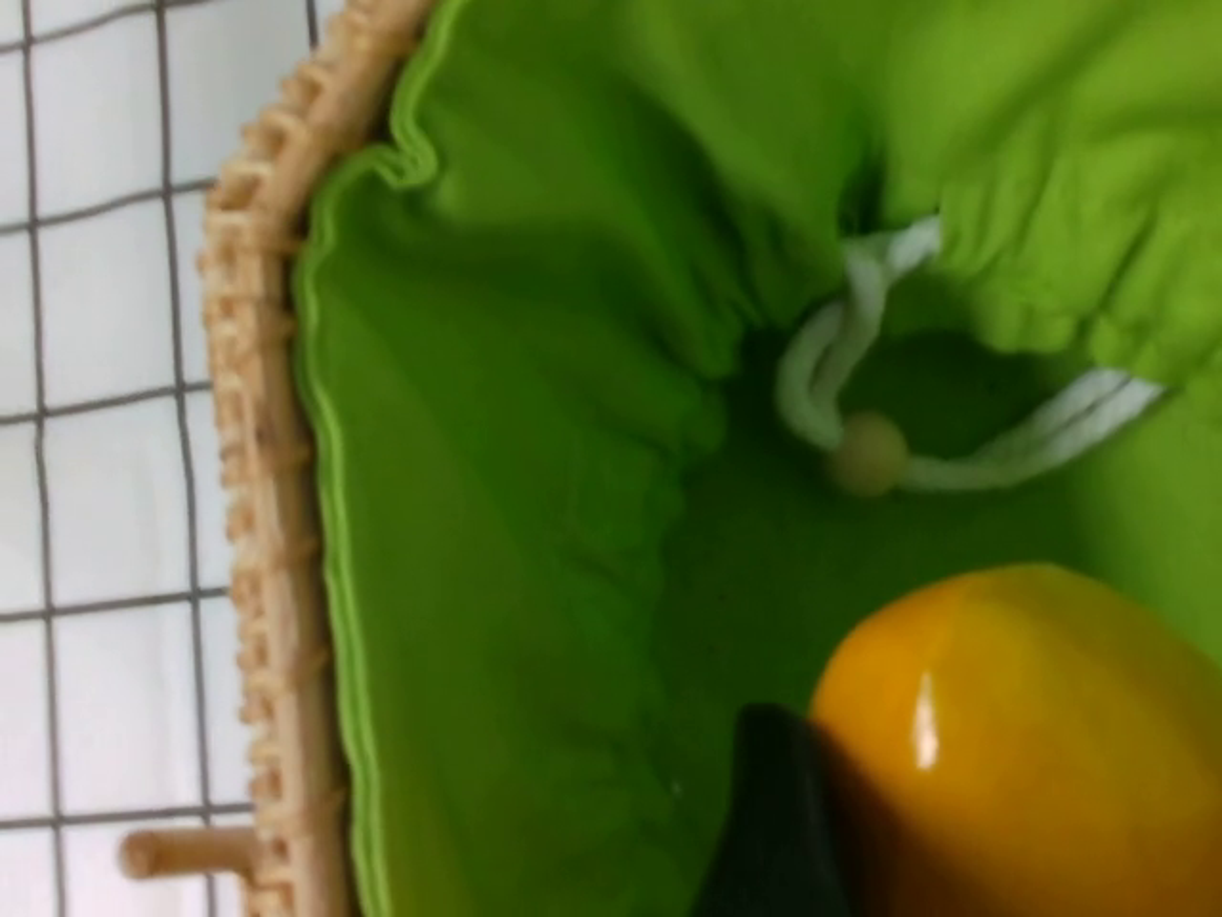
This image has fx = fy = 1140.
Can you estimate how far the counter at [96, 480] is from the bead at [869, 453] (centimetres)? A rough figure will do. Close to 19 centimetres.
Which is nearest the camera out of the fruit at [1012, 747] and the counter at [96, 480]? The fruit is the nearer one.
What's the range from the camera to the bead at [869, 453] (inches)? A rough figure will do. Approximately 8 inches.
